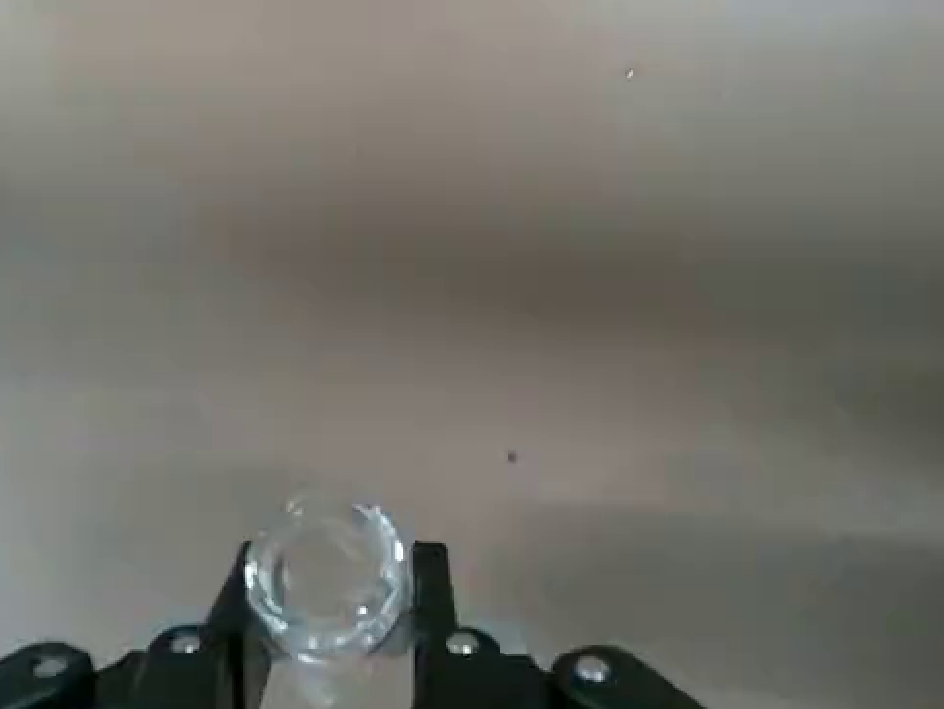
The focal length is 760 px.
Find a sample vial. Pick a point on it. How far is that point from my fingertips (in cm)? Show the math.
Where the fingertips would meet: at (346, 581), depth ≈ 15.6 cm
Sample vial: at (326, 579), depth ≈ 13.0 cm
Ahead = object depth − fingertip depth = 13.0 − 15.6 = -2.6 cm
Right of the fingertips ≈ -0.2 cm
Down from the fingertips ≈ -0.9 cm
Straight-line distance = √(ahead² + right² + down²) = √((-2.6)² + (-0.2)² + (-0.9)²) = 2.8 cm
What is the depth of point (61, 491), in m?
0.258
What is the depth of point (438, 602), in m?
0.123
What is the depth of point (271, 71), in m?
0.327
